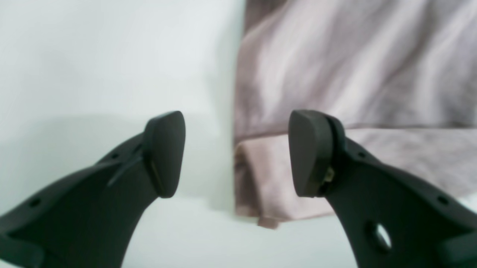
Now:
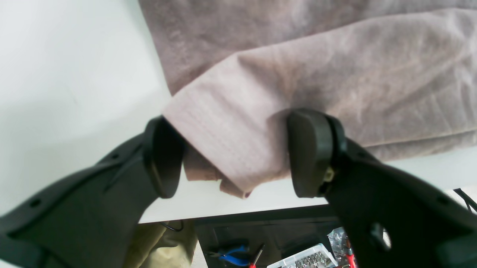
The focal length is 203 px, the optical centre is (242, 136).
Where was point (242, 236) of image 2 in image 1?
out of view
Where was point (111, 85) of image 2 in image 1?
[164, 251]
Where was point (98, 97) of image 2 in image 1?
[151, 257]
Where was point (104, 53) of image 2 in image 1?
[165, 235]
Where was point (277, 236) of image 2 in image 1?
out of view
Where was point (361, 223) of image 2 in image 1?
on the gripper
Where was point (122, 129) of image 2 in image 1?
out of view
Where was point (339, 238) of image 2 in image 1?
out of view
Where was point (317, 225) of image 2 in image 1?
out of view
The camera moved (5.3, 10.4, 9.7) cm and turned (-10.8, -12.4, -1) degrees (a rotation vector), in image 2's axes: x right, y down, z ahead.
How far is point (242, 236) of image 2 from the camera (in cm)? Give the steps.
Match in image 1: out of view, so can't triangulate
Estimated depth ≈ 54.5 cm
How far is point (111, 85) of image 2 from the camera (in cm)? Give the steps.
Match in image 1: (164, 251)
Lens distortion: small
Corrected for the turn = (164, 251) rotated by (10.8, 12.4, 1) degrees = (214, 199)
Disparity in y = 199 - 85 = 114 px
Pixels from centre = 199 - 136 = 63 px
Depth = (focal length * move down - pixels from centre * move ahead) / disparity = (203 * 10.4 - 63 * 9.7) / 114 = (2111.2 - 611.1) / 114 = 1500.1 / 114 = 13.2 cm
